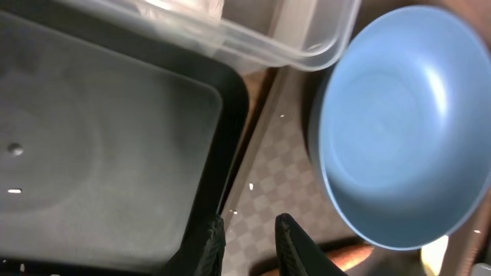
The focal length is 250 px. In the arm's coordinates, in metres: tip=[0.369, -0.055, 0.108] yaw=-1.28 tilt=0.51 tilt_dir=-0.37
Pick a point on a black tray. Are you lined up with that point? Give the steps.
Black tray: at (123, 107)
Going straight down, the gripper lands at: (200, 172)
Error right in the image ≈ -0.056 m
Error up in the image ≈ 0.050 m
Image right, in the arm's axes = (cos(yaw), sin(yaw)) = (cos(-1.28), sin(-1.28)) = (0.287, -0.958)
Image up, in the arm's axes = (-sin(yaw), cos(yaw)) = (0.958, 0.287)
Move = error right × image right + error up × image up = -0.056 × (0.287, -0.958) + 0.050 × (0.958, 0.287) = (0.032, 0.068) m
New position = tip + move = (0.369, -0.055) + (0.032, 0.068) = (0.401, 0.013) m
Distance to move = √(0.032² + 0.068²) = 0.075 m
Lined up (within 0.02 m)? 0.075 ≥ 0.02, so no
